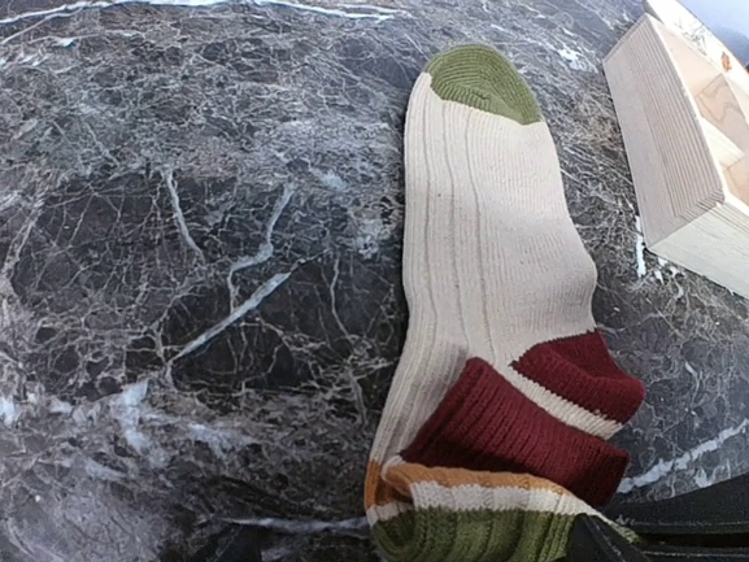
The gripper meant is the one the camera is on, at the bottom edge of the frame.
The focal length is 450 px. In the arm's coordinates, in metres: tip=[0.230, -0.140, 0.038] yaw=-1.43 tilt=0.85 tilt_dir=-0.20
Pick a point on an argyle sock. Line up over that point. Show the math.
Argyle sock: pixel (500, 275)
Going straight down, the gripper lands at: (409, 547)
Error right in the picture ~ 0.043 m
Error up in the picture ~ 0.086 m
Picture right, in the arm's axes = (cos(yaw), sin(yaw)) = (cos(-1.43), sin(-1.43)) = (0.140, -0.990)
Picture up, in the arm's axes = (-sin(yaw), cos(yaw)) = (0.990, 0.140)
Move = error right * picture right + error up * picture up = 0.043 * (0.140, -0.990) + 0.086 * (0.990, 0.140) = (0.091, -0.031) m
Goal = tip + move = (0.230, -0.140) + (0.091, -0.031) = (0.321, -0.171) m
Length of the move = sqrt(0.091**2 + (-0.031)**2) = 0.096 m
Lined up before the move (within 0.02 m)? 0.096 >= 0.02, so no
